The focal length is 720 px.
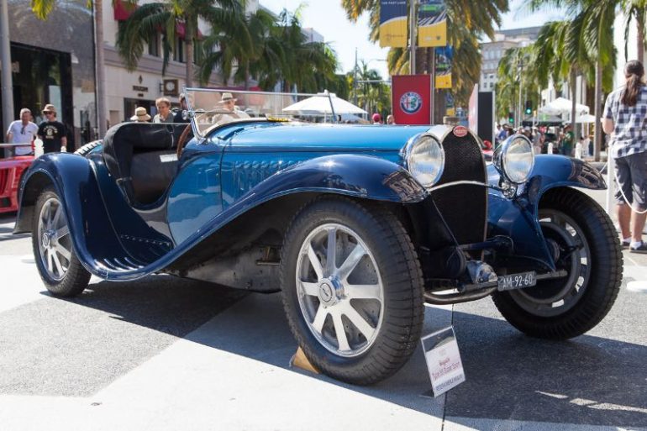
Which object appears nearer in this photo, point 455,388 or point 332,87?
point 455,388

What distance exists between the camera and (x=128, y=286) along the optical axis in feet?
18.8

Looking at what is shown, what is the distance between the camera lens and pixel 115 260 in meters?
4.87

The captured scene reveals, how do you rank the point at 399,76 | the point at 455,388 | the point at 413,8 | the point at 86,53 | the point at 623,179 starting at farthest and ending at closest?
the point at 86,53 > the point at 413,8 > the point at 399,76 > the point at 623,179 > the point at 455,388

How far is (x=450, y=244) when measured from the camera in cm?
357

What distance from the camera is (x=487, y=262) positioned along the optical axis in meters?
3.97

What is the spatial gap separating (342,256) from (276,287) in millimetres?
814

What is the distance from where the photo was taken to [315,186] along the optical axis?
337 centimetres

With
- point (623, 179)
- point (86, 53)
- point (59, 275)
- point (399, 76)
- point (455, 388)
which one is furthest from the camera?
point (86, 53)

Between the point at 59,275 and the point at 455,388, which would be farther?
the point at 59,275

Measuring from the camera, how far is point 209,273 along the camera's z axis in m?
4.43

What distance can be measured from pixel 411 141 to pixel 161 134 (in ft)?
8.49

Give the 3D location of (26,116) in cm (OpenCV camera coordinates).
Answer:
(-582, -194, 1412)

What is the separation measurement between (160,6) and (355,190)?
89.6ft

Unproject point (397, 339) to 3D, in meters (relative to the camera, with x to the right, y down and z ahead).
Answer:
(0.32, 0.54, 3.14)

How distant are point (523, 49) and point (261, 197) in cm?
6651

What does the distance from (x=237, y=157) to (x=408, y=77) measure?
10.0m

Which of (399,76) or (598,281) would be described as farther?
(399,76)

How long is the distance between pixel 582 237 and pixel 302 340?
170 cm

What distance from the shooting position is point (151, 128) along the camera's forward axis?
214 inches

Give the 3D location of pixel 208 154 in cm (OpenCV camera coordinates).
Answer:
(-72, -38, 451)

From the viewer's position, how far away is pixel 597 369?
3.66 m

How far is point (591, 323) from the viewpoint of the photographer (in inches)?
156
